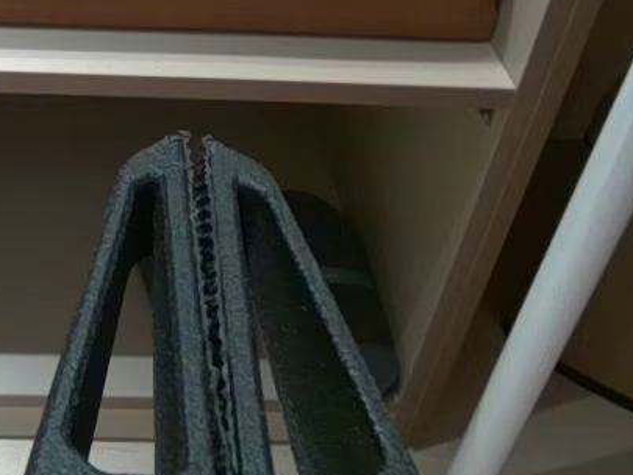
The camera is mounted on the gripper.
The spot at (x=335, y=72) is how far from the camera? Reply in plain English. In this image, the depth of the spot at (x=335, y=72) is roughly 28.7 inches.
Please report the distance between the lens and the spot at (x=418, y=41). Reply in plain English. Relative to the camera, the spot at (x=418, y=41) sits at a depth of 30.3 inches.
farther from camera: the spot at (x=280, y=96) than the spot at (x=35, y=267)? No.
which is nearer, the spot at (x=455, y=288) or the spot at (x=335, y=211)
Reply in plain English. Comparing the spot at (x=455, y=288) and the spot at (x=335, y=211), the smaller distance from the camera belongs to the spot at (x=455, y=288).
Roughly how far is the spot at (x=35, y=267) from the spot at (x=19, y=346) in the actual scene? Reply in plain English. Taking depth into account, the spot at (x=35, y=267) and the spot at (x=19, y=346) are 4.1 inches apart.
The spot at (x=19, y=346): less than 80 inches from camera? Yes.
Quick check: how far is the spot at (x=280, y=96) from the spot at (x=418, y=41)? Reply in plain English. Going straight from the spot at (x=280, y=96) to the spot at (x=418, y=41) covers 4.7 inches.
